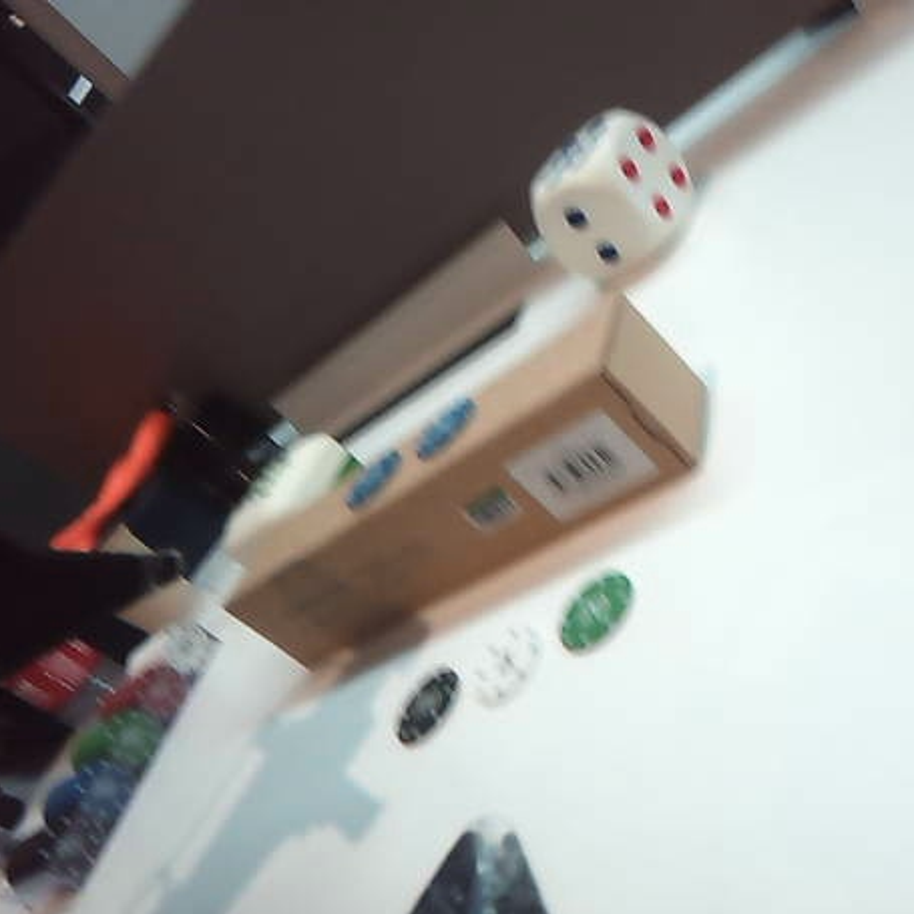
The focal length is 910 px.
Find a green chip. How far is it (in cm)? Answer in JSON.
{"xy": [599, 607], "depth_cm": 37.7}
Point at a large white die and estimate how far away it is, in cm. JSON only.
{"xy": [613, 199], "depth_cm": 58.4}
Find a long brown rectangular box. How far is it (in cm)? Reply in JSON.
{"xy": [595, 420], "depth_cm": 38.8}
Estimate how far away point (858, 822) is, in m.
0.232
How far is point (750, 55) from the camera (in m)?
0.675
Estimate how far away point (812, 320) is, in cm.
41.6
